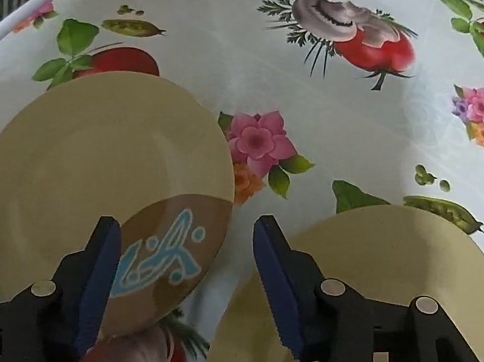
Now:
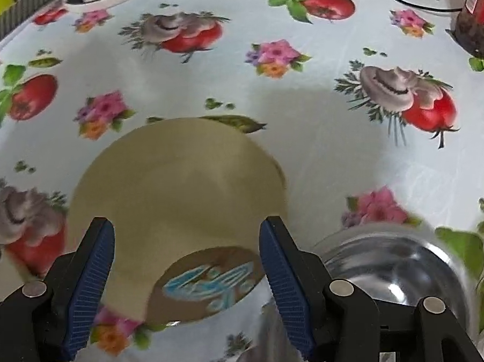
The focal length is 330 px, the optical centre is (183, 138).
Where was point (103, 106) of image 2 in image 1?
[251, 137]
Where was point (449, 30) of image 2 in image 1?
out of view
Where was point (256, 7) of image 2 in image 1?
[439, 26]
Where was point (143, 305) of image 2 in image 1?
out of view
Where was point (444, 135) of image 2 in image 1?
out of view
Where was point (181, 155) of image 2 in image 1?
[399, 271]
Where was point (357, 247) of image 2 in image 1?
out of view
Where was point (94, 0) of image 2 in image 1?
out of view
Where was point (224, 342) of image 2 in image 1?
out of view
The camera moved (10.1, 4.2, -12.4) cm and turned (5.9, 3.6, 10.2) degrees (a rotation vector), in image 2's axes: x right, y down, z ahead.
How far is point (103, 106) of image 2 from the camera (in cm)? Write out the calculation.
In image 1: (251, 137)
Lens distortion: small
Corrected for the turn = (251, 137) rotated by (-5.9, -3.6, -10.2) degrees = (232, 161)
Parallax in x = 232 - 103 = 129 px
Pixels from centre = 232 - 183 = 49 px
Depth = (focal length × move right - pixels from centre × move ahead) / parallax = (330 × 10.1 - 49 × (-12.4)) / 129 = (3333 - (-607.6)) / 129 = 3940.6 / 129 = 30.5 cm
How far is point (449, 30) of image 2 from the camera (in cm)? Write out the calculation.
In image 1: out of view, so can't triangulate
Depth by eye ≈ 27.6 cm
